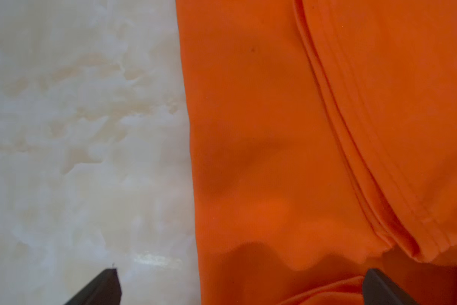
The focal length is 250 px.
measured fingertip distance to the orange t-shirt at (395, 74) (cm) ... 12.7
